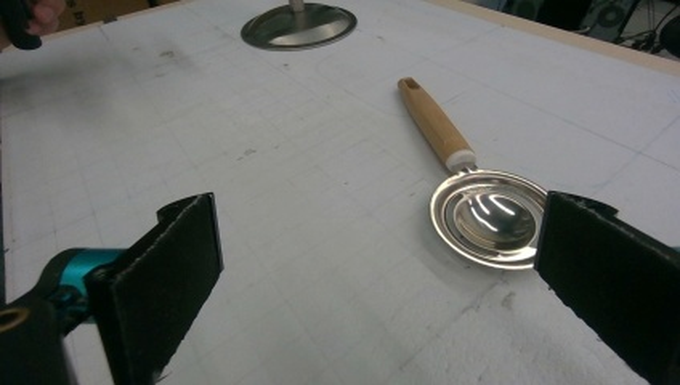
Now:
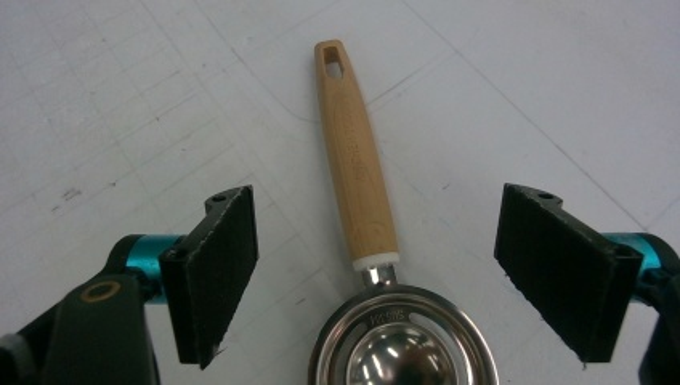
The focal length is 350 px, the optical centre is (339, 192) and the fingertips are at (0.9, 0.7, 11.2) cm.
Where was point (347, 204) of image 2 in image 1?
[436, 135]
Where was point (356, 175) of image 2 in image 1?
[440, 121]
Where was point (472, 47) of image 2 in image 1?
[493, 82]
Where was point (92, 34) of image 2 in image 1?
[257, 88]
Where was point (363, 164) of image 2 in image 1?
[443, 116]
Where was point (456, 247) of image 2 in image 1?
[512, 165]
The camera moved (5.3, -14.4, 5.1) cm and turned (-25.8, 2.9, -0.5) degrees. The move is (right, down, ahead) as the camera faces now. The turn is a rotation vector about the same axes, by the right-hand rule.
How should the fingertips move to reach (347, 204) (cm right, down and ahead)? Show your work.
Same point in image 1: (436, 135)
Lens distortion: small
Without the rotation = (436, 135) rotated by (25.8, -2.9, 0.5) degrees = (436, -50)
Shift in y = -50 - 204 = -254 px
Pixels from centre = -50 - 192 = -242 px
Depth = (focal length * move down - pixels from centre * move ahead) / shift = (350 * (-14.4) - (-242) * 5.1) / (-254) = (-5040 - (-1234.2)) / (-254) = -3805.8 / (-254) = 15.0 cm
Right of the camera = (x - centre x) * depth / focal length = (347 - 339) * 15.0 / 350 = 0.3 cm
Down from the camera = (y - centre y) * depth / focal length = (204 - 192) * 15.0 / 350 = 0.5 cm
From the fingertips = (right, down, depth) - fingertips = (0.3, 0.5, 15.0) - (0.9, 0.7, 11.2) = (-0.6, -0.2, 3.8) cm
Would the fingertips close on that exact spot? no
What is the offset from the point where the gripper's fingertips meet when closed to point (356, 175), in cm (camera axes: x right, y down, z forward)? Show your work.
Same point in image 1: (440, 121)
Lens distortion: small
Without the rotation = (440, 121) rotated by (25.8, -2.9, 0.5) degrees = (443, -70)
Shift in y = -70 - 175 = -245 px
Pixels from centre = -70 - 192 = -262 px
Depth = (focal length * move down - pixels from centre * move ahead) / shift = (350 * (-14.4) - (-262) * 5.1) / (-245) = (-5040 - (-1336.2)) / (-245) = -3703.8 / (-245) = 15.1 cm
Right of the camera = (x - centre x) * depth / focal length = (356 - 339) * 15.1 / 350 = 0.7 cm
Down from the camera = (y - centre y) * depth / focal length = (175 - 192) * 15.1 / 350 = -0.7 cm
From the fingertips = (right, down, depth) - fingertips = (0.7, -0.7, 15.1) - (0.9, 0.7, 11.2) = (-0.2, -1.4, 3.9) cm
Would the fingertips close on that exact spot? no
